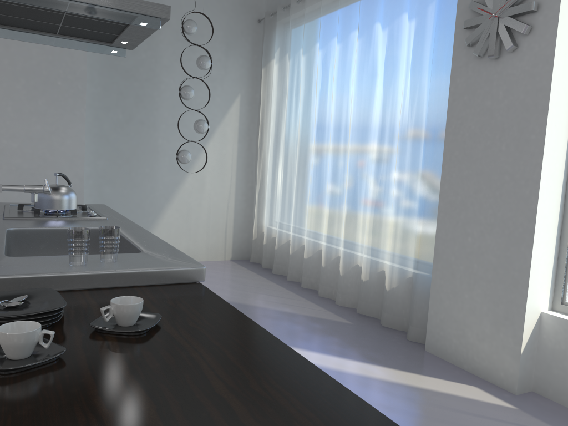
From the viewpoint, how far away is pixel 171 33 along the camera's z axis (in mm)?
5740

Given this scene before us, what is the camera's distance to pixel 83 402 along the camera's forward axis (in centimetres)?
84

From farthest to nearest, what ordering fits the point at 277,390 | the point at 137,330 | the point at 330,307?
the point at 330,307
the point at 137,330
the point at 277,390

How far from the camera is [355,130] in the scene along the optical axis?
4.41 m

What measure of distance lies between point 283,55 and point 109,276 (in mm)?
4619

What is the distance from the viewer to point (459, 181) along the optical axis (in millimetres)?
3321

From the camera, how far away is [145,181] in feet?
19.0

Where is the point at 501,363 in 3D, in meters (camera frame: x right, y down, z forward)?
(1.34, 0.93, 3.03)

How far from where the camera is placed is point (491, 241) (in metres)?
3.10

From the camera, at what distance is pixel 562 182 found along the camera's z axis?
291 centimetres

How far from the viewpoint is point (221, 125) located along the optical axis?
6166 millimetres

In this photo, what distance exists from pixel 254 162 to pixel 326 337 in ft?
10.6

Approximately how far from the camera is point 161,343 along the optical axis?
113cm

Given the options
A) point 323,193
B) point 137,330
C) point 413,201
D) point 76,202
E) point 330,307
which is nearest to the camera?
point 137,330

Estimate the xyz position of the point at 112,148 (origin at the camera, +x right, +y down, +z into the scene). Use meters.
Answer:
(-1.94, -0.73, 5.58)

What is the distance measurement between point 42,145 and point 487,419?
162 inches

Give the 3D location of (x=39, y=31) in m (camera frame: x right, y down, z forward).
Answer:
(-1.58, -1.18, 3.19)

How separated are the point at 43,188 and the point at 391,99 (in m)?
2.89

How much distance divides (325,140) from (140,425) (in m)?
4.34

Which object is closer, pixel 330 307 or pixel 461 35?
pixel 461 35

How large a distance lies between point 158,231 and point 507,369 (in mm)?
4179

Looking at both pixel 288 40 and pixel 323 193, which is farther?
pixel 288 40

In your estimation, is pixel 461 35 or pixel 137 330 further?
pixel 461 35
